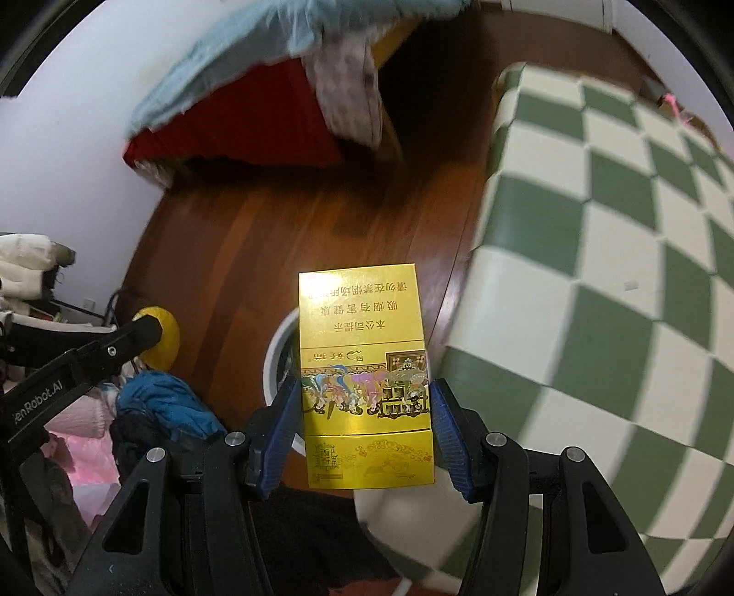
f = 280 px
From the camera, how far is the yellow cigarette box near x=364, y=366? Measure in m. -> 0.113m.
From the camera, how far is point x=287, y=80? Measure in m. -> 0.476m.
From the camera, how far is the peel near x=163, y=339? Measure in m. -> 0.145m.
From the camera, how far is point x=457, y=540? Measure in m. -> 0.134m.
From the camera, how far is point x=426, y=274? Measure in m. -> 0.647m.
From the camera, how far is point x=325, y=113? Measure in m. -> 0.552m.
